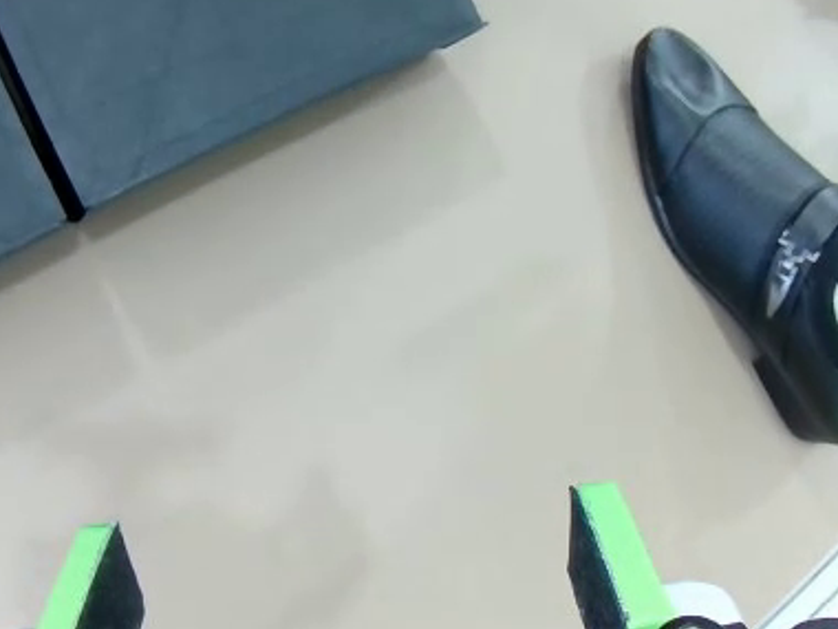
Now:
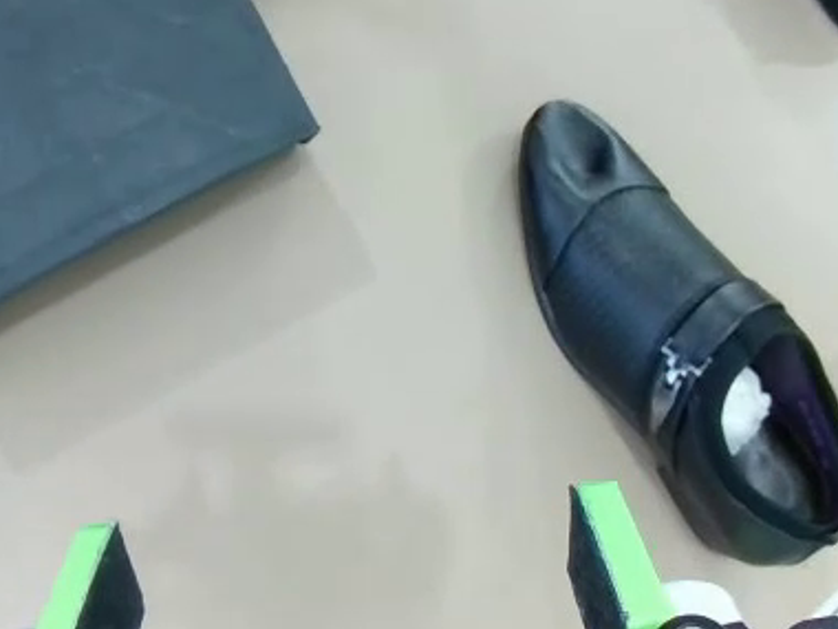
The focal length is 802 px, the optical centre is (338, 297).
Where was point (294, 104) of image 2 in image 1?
out of view
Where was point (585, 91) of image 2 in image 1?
[679, 23]
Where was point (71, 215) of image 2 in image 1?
[254, 85]
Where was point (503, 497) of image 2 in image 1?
[628, 384]
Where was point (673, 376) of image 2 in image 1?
[790, 263]
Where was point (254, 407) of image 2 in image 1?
[404, 294]
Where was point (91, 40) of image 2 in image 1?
out of view
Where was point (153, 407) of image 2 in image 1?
[303, 293]
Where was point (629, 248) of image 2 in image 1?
[738, 156]
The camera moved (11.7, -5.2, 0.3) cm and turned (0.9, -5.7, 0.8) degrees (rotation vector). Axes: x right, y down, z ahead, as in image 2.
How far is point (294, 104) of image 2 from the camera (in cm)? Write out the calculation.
Match in image 1: out of view, so can't triangulate
Estimated depth ≈ 36.8 cm
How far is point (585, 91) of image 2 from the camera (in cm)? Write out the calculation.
Match in image 1: (679, 23)
Lens distortion: too large to triangulate
Estimated depth ≈ 45.4 cm
